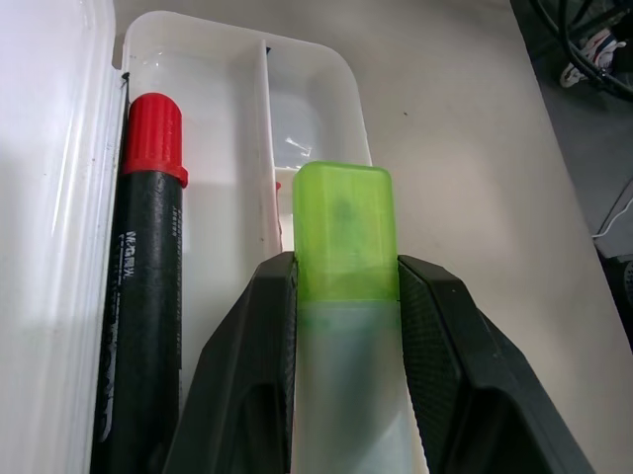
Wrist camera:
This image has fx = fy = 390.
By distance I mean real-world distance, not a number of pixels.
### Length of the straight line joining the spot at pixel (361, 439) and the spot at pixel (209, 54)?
Best guess: 138 millimetres.

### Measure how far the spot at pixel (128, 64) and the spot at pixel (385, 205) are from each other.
I get 93 millimetres.

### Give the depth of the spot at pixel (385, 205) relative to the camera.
98 millimetres.

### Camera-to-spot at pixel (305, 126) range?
It's roughly 154 millimetres from the lens.

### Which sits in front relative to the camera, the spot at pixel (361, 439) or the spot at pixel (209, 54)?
The spot at pixel (361, 439), by the look of it.

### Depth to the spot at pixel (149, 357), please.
95 millimetres.

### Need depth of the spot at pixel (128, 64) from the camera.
122 millimetres.

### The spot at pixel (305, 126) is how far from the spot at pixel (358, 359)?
Best guess: 100 millimetres.

